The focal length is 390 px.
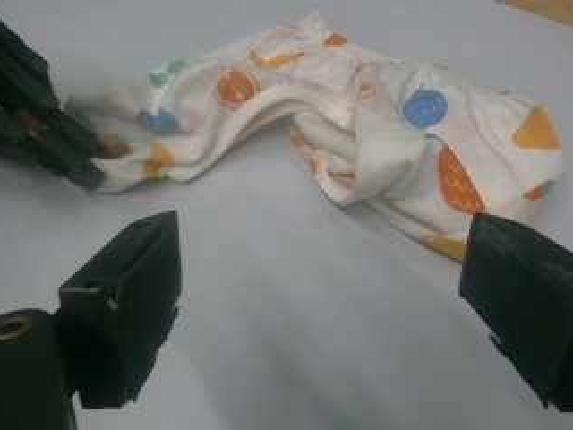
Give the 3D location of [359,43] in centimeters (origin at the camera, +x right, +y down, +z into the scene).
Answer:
(5.9, -14.0, 31.7)

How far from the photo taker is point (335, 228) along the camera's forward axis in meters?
0.208

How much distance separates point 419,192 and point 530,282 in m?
0.121

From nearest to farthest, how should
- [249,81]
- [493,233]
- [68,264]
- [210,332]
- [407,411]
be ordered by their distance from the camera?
1. [493,233]
2. [407,411]
3. [210,332]
4. [68,264]
5. [249,81]

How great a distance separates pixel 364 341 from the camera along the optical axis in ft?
0.558

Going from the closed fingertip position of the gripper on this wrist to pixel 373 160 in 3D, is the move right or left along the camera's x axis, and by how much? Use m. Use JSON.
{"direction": "right", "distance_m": 0.033}

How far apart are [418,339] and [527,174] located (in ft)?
0.319

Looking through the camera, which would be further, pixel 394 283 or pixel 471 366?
pixel 394 283

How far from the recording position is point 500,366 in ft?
0.525

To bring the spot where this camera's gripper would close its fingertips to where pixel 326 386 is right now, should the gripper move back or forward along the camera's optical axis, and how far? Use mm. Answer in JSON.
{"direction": "forward", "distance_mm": 47}

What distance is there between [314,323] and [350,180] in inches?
3.05

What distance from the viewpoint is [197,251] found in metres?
0.204

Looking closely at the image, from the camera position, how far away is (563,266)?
6.9cm

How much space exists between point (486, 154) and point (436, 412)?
12.2cm

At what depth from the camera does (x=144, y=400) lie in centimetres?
16.1

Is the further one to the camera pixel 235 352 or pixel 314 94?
pixel 314 94

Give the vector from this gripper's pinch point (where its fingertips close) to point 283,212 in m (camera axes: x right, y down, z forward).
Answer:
(-0.009, -0.008, 0.104)

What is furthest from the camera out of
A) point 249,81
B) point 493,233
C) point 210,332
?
point 249,81

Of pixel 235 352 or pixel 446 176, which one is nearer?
pixel 235 352

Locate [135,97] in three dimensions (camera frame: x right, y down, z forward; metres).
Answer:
(-0.096, -0.074, 0.244)

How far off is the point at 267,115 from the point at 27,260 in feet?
0.510

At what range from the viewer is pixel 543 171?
18.9cm

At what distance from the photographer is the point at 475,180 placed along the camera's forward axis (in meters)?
0.190

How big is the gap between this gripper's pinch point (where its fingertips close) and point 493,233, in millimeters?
46

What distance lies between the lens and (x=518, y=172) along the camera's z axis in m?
0.190

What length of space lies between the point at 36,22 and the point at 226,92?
0.292m

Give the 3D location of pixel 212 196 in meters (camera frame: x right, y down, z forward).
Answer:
(-0.043, -0.011, 0.227)
